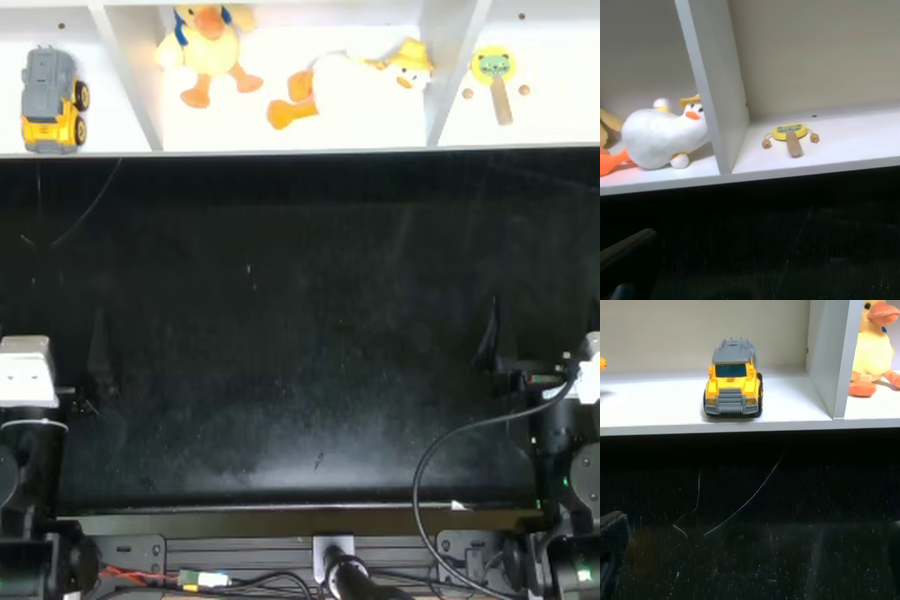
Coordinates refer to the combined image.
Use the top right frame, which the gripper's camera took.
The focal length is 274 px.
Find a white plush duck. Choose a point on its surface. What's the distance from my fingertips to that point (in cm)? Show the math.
Where the fingertips would meet: at (791, 236), depth ≈ 9.9 cm
White plush duck: at (657, 136), depth ≈ 32.3 cm
Forward = object depth − fingertip depth = 32.3 − 9.9 = 22.4 cm
Right of the fingertips ≈ -15.7 cm
Down from the fingertips ≈ -4.9 cm
Straight-line distance = √(forward² + right² + down²) = √(22.4² + (-15.7)² + (-4.9)²) = 27.8 cm
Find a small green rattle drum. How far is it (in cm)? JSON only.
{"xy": [791, 136], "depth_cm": 38.1}
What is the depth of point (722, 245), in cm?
34.9
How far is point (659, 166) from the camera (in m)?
0.342
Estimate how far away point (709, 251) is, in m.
0.343
